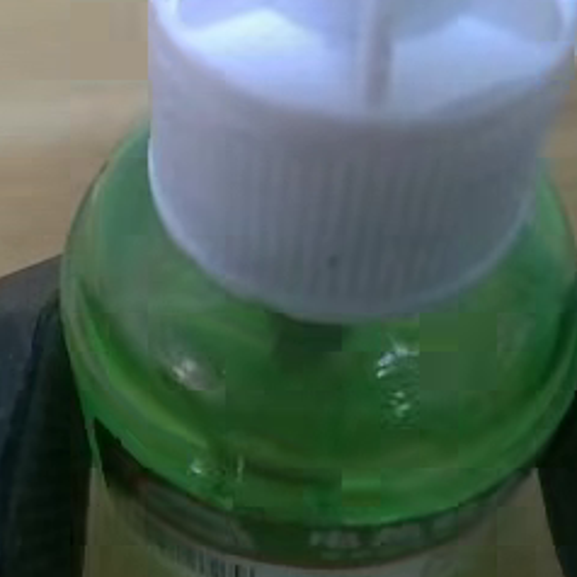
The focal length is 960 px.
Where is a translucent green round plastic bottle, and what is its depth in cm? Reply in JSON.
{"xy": [309, 464], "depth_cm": 6.6}
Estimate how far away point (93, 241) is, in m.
0.074
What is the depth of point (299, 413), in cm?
6.5
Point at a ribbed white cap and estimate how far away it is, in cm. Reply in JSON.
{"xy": [287, 1], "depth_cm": 5.4}
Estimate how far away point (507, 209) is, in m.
0.061
